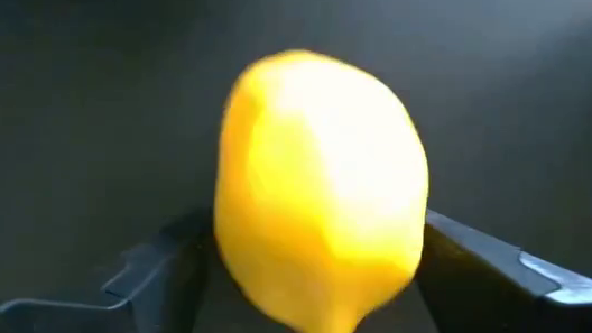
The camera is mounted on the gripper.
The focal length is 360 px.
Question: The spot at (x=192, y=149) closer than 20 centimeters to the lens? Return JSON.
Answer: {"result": true}

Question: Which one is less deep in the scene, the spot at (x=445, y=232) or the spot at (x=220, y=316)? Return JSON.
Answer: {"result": "spot at (x=445, y=232)"}

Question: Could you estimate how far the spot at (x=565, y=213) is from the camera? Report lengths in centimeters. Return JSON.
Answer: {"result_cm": 13.2}

